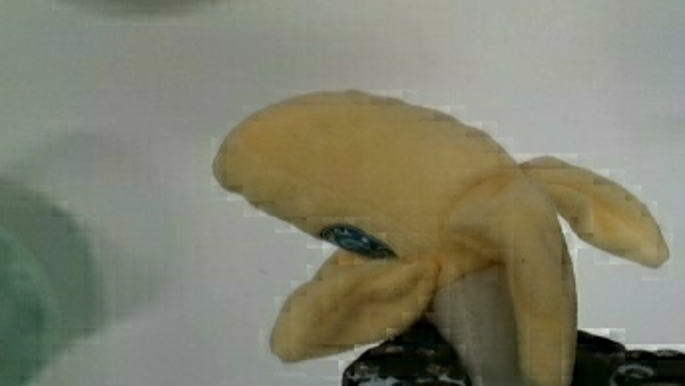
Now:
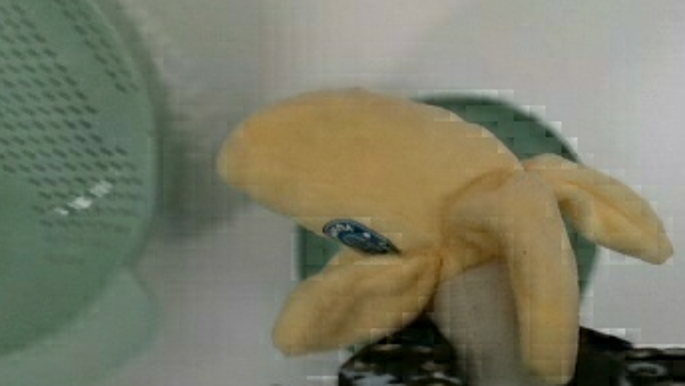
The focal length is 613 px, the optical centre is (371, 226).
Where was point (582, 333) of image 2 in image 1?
on the gripper
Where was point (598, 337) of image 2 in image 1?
on the gripper
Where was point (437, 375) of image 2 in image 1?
on the gripper
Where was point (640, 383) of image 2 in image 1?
on the gripper
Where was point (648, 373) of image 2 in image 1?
on the gripper
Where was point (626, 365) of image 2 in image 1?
on the gripper
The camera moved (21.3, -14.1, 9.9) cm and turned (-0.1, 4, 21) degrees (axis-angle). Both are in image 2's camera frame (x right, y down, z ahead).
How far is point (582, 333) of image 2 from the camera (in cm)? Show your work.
Match in image 1: it moves with the camera, so can't triangulate
Estimated depth ≈ 15.1 cm
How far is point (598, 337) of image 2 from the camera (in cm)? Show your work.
Match in image 1: it moves with the camera, so can't triangulate
Estimated depth ≈ 14.7 cm
